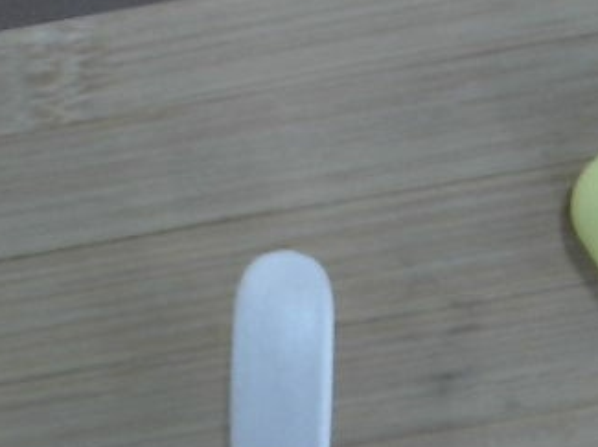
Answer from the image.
Operator: Does the spot at pixel (293, 407) appear closer to the camera than the spot at pixel (501, 350) in this picture? Reply YES or NO.
Robot: YES
Operator: Where along the depth axis is the spot at pixel (512, 208), counting from the camera? Answer in a sentence.
Robot: Its depth is about 163 mm.
Operator: Taking depth into account, what's the distance between the spot at pixel (569, 232) and the spot at pixel (293, 407)? Tell me briefly.
Robot: ~76 mm
Operator: The spot at pixel (275, 177) is how far from the camera? Answer in a sentence.
Robot: I'd say 158 mm.
Operator: depth from camera for the spot at pixel (569, 232)
Answer in a sentence.
Robot: That's 164 mm.
Operator: How far is the spot at pixel (505, 289) from where the picture was taken? Tell me briefly.
Robot: About 164 mm.
Operator: Distance between the spot at pixel (501, 350) and the spot at pixel (245, 41) please
Answer in a sentence.
Robot: I'd say 74 mm.
